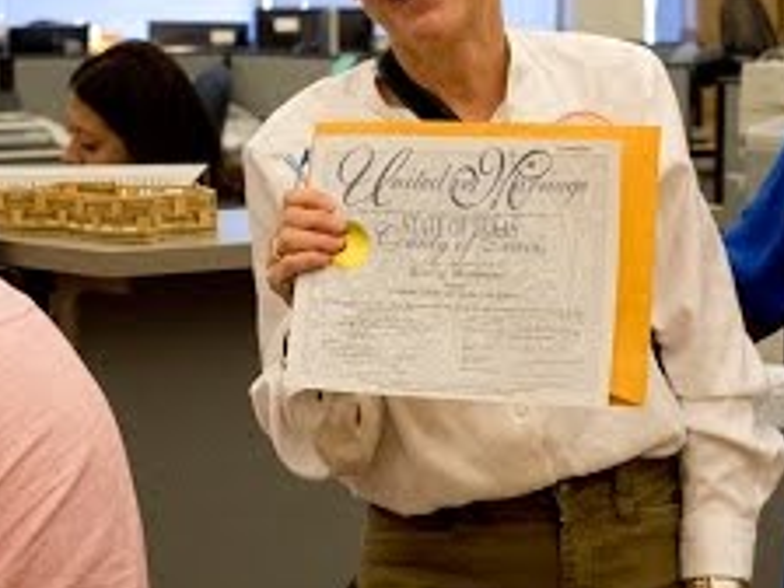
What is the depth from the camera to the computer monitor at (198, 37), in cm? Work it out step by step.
Edges: (146, 35), (250, 37)
Real size across the view: about 38.9 cm
Size in pixels = sqrt((250 - 146)^2 + (37 - 35)^2) = 104 px
Focal length: about 2270 px
Distance from the camera = focal length * real size / size in pixels = 2270 * 38.9 / 104 = 849.1 cm
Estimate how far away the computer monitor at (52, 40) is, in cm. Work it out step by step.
Edges: (5, 38), (90, 38)
Real size across the view: about 28.3 cm
Size in pixels = 90 - 5 = 85 px
Distance from the camera = focal length * real size / size in pixels = 2270 * 28.3 / 85 = 755.8 cm
